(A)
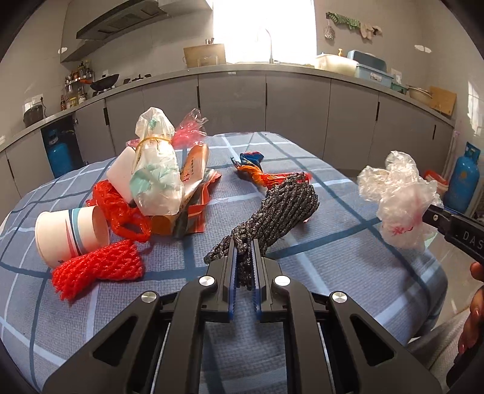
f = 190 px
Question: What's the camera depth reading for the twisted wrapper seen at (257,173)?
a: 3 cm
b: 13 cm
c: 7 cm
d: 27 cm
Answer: d

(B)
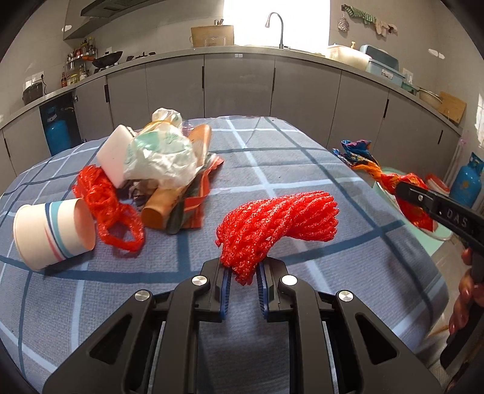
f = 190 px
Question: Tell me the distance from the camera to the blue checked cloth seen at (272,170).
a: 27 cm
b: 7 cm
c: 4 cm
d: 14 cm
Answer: a

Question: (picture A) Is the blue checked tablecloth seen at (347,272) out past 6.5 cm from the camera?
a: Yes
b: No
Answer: a

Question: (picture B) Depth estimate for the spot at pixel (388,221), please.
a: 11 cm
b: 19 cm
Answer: b

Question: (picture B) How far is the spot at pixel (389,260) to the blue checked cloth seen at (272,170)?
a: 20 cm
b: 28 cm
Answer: a

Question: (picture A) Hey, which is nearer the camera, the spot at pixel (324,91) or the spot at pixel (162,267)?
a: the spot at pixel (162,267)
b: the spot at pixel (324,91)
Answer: a

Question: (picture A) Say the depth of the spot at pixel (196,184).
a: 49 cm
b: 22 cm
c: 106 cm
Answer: b

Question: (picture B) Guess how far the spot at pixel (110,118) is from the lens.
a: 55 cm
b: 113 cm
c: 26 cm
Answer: b

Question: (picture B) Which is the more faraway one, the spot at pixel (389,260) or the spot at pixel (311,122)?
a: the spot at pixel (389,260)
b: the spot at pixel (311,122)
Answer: b

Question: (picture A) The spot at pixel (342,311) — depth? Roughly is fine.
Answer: 5 cm

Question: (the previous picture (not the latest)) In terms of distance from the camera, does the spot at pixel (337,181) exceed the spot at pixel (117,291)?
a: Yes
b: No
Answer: a

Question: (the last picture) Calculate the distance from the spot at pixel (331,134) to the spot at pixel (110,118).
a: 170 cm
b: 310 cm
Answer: a

